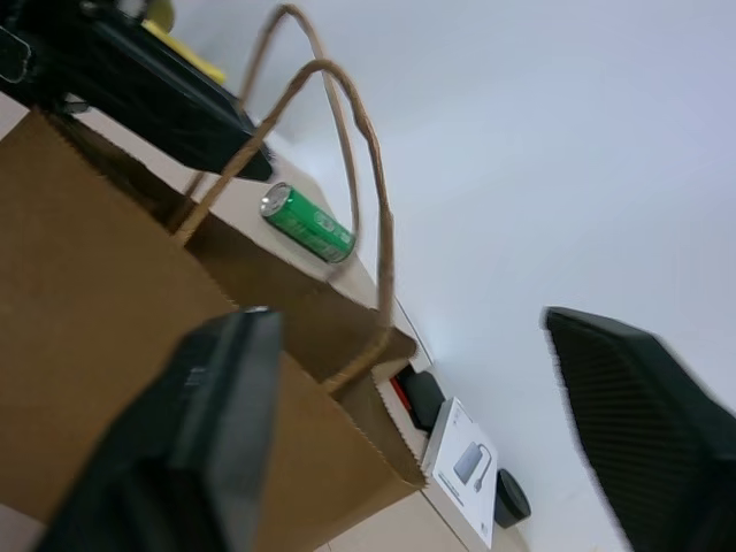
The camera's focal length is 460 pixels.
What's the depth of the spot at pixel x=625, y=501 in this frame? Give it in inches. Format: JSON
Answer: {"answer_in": 2.9}
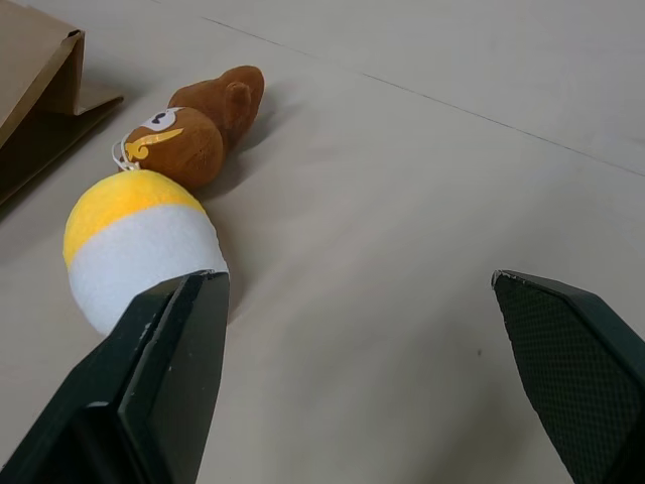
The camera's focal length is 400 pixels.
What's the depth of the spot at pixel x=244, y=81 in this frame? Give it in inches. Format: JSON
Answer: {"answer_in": 9.3}
